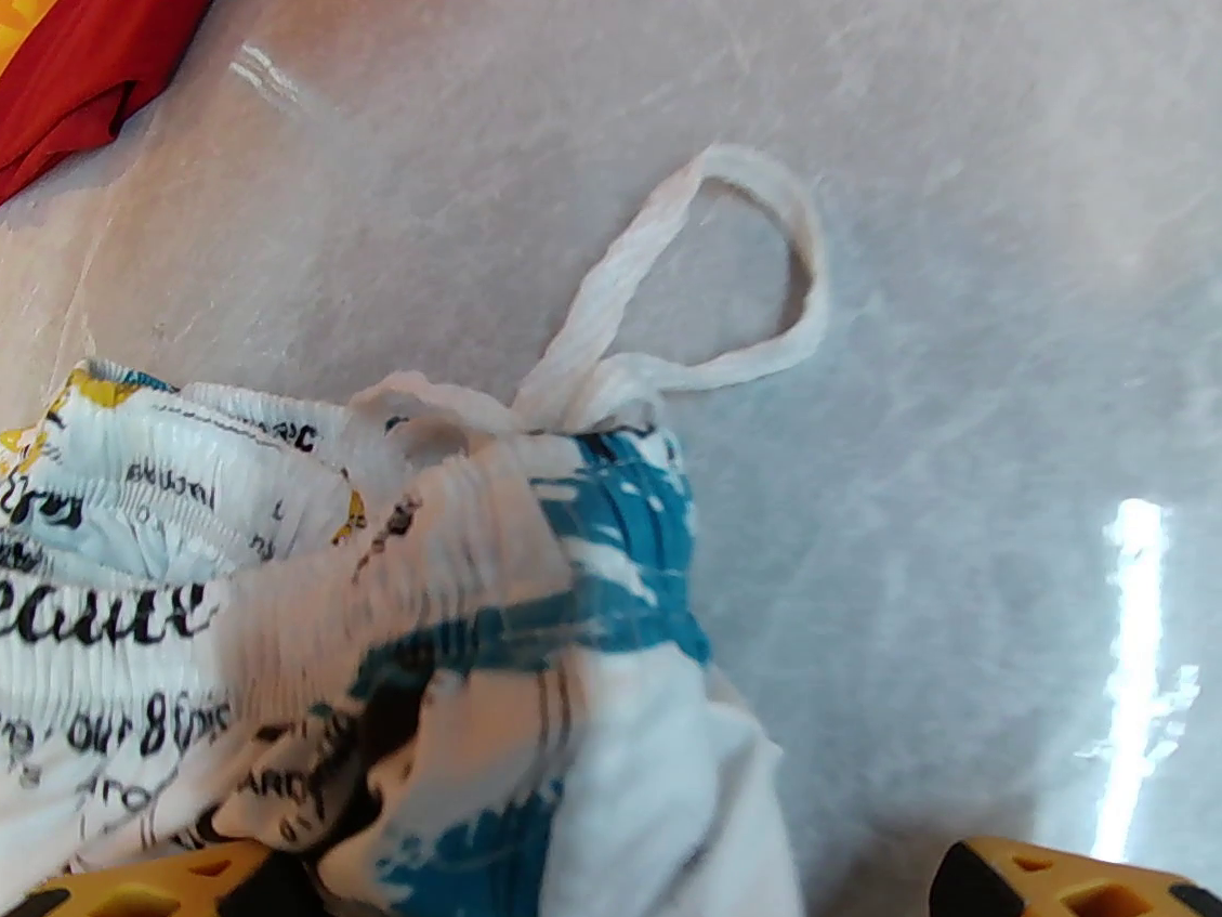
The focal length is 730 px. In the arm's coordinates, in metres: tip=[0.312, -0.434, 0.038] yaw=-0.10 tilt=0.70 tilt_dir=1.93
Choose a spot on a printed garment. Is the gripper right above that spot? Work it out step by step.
Printed garment: pixel (194, 682)
Where the gripper would land: (562, 853)
Gap right in the picture ≈ -0.050 m
Gap up in the picture ≈ 0.022 m
Picture right, in the arm's axes = (cos(yaw), sin(yaw)) = (cos(-0.10), sin(-0.10)) = (0.995, -0.100)
Picture up, in the arm's axes = (-sin(yaw), cos(yaw)) = (0.100, 0.995)
Move = gap right * picture right + gap up * picture up = -0.050 * (0.995, -0.100) + 0.022 * (0.100, 0.995) = (-0.048, 0.027) m
Goal = tip + move = (0.312, -0.434) + (-0.048, 0.027) = (0.264, -0.407) m
Distance to move = sqrt((-0.048)^2 + 0.027^2) = 0.055 m
Lined up (within 0.02 m)? 0.055 >= 0.02, so no
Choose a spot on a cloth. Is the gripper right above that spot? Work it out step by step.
Cloth: pixel (107, 47)
Where the gripper would land: (562, 853)
Gap right in the picture ≈ -0.185 m
Gap up in the picture ≈ 0.233 m
Picture right, in the arm's axes = (cos(yaw), sin(yaw)) = (cos(-0.10), sin(-0.10)) = (0.995, -0.100)
Picture up, in the arm's axes = (-sin(yaw), cos(yaw)) = (0.100, 0.995)
Move = gap right * picture right + gap up * picture up = -0.185 * (0.995, -0.100) + 0.233 * (0.100, 0.995) = (-0.161, 0.250) m
Goal = tip + move = (0.312, -0.434) + (-0.161, 0.250) = (0.151, -0.184) m
Distance to move = sqrt((-0.161)^2 + 0.250^2) = 0.297 m
Lined up (within 0.02 m)? 0.297 >= 0.02, so no
